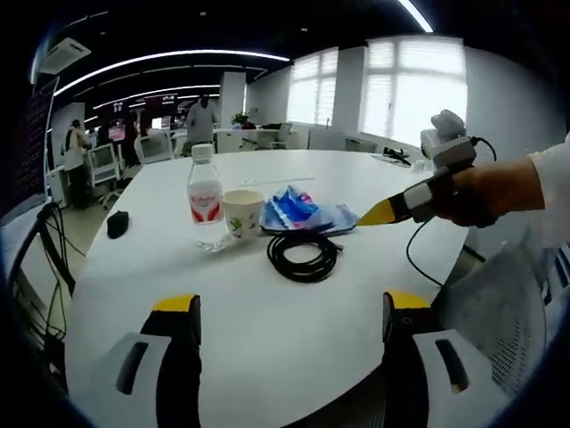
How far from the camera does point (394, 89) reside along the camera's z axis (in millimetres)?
2000

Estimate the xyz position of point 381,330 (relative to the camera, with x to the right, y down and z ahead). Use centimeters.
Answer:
(11.6, 15.2, 18.9)

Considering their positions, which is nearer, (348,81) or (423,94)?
(423,94)

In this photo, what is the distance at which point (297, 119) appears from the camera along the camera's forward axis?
4273 mm

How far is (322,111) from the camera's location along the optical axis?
3.50 metres

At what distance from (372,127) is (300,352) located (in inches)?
121.30

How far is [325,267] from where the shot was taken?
0.28 meters

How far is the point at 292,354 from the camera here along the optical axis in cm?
16.4

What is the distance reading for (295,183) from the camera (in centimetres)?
64.4

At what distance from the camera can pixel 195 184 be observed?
240 mm

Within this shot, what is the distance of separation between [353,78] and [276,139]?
74.29 inches

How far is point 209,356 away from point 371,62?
3.51 meters

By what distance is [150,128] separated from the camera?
169.1cm

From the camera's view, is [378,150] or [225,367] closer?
[225,367]

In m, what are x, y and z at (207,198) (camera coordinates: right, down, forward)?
(-0.121, -0.021, 0.251)

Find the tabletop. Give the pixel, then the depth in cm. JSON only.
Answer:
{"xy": [267, 357], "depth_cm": 15.9}

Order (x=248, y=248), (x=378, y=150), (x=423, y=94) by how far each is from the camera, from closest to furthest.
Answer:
(x=248, y=248)
(x=423, y=94)
(x=378, y=150)

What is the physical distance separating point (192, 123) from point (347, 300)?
2888 mm
